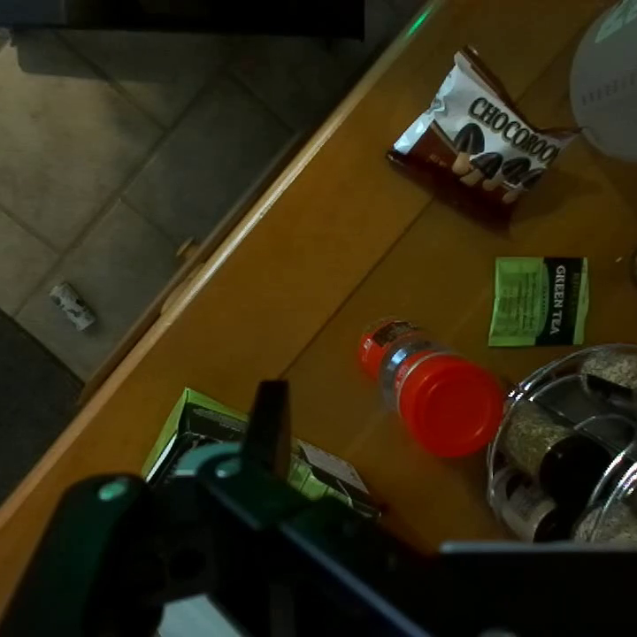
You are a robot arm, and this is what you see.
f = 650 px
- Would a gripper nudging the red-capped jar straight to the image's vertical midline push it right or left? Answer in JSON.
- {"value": "left"}
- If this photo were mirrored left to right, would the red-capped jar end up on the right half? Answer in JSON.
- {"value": "no"}
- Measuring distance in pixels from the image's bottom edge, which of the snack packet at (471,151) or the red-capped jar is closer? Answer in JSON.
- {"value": "the red-capped jar"}
